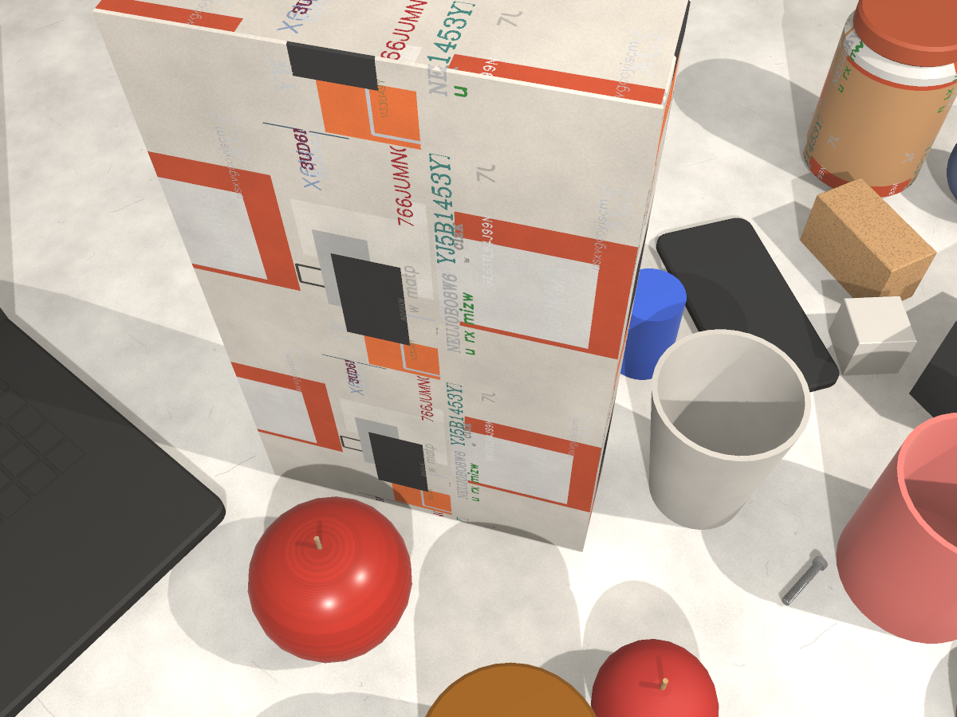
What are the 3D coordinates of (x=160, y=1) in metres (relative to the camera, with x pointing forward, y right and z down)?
(0.315, -0.104, -0.117)

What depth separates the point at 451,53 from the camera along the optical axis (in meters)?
0.297

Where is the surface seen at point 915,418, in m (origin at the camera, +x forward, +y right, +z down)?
(0.591, 0.268, 0.037)

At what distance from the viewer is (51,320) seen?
645mm

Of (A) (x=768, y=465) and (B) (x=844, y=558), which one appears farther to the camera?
(B) (x=844, y=558)

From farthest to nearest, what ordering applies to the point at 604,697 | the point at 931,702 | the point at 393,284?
the point at 931,702, the point at 604,697, the point at 393,284

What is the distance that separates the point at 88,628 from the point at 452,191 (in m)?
0.333

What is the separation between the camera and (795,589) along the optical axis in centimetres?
52.3

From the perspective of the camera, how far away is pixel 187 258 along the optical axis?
675mm

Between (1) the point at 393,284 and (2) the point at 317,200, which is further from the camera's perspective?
(1) the point at 393,284

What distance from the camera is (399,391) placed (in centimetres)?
45.5

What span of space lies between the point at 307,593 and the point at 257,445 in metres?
0.153

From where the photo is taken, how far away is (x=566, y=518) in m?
0.514

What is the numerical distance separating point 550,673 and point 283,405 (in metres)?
0.197

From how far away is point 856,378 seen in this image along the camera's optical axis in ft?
1.997

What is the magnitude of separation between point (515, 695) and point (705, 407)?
8.80 inches

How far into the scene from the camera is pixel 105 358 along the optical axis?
0.626m
